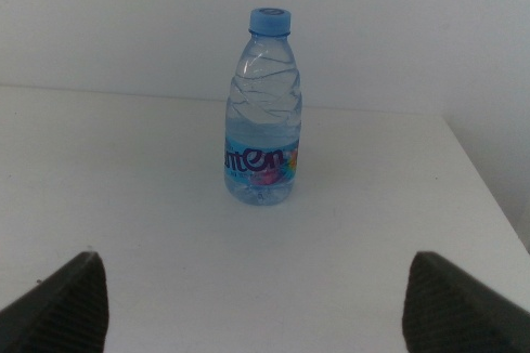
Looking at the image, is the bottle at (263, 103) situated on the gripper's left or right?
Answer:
right
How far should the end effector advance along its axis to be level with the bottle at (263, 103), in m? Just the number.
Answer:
0.283
